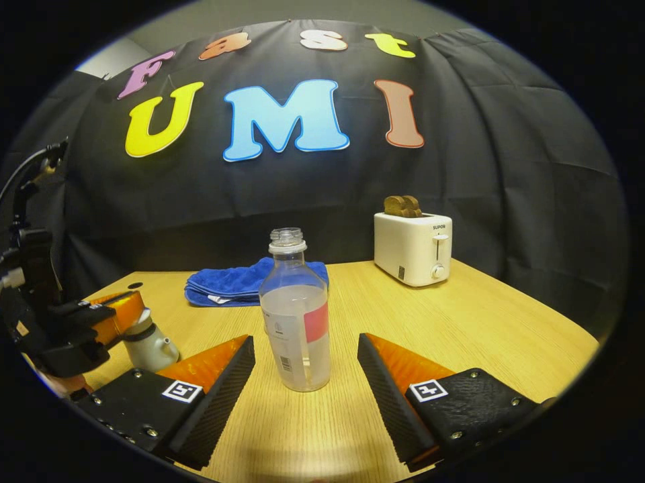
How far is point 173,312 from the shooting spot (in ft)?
1.21

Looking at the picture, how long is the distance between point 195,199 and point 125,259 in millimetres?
463

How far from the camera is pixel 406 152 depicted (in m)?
0.59

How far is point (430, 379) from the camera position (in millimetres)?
77

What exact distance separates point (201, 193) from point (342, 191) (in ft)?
1.41

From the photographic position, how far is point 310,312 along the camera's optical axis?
15.9 centimetres

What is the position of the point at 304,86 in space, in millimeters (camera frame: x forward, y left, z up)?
(525, 45, 575)

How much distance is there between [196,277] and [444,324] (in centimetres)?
54.5

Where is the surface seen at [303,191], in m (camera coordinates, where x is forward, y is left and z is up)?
(0.598, 0.053, 0.162)

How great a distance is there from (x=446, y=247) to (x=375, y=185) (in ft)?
0.98

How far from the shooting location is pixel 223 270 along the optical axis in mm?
535

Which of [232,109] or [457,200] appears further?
[457,200]

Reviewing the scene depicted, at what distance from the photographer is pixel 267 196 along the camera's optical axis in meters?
0.59

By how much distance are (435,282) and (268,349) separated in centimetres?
39.1

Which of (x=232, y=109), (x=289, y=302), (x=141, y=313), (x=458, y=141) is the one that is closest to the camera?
(x=289, y=302)

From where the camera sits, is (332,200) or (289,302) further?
(332,200)

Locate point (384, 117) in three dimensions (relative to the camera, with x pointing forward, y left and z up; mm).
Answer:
(567, -208, 451)

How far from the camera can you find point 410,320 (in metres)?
0.32

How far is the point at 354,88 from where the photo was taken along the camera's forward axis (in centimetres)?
53.8

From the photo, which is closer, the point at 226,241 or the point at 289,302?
the point at 289,302

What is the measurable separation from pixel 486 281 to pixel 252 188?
2.276ft

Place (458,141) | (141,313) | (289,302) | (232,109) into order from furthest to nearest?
(458,141)
(232,109)
(141,313)
(289,302)

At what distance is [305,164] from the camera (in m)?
0.58
